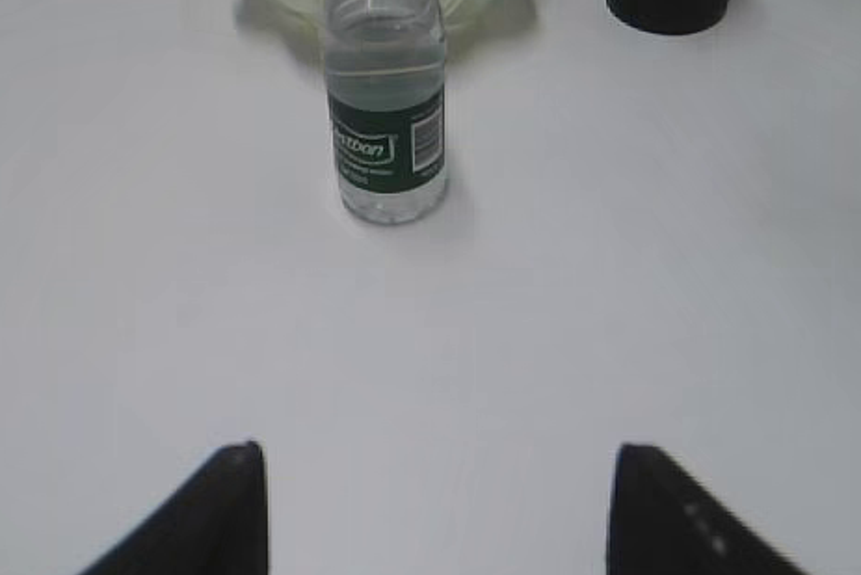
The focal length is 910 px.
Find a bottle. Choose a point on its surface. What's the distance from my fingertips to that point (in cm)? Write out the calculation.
Where the fingertips would meet: pixel (432, 507), depth ≈ 12.0 cm
Bottle: pixel (384, 19), depth ≈ 39.5 cm
Forward = object depth - fingertip depth = 39.5 - 12.0 = 27.5 cm
Right of the fingertips ≈ -1.6 cm
Down from the fingertips ≈ -13.8 cm
Total distance = √(forward² + right² + down²) = √(27.5² + (-1.6)² + (-13.8)²) = 30.8 cm
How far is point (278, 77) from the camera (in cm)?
56.1
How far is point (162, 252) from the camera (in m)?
0.47
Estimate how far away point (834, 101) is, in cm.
53.9
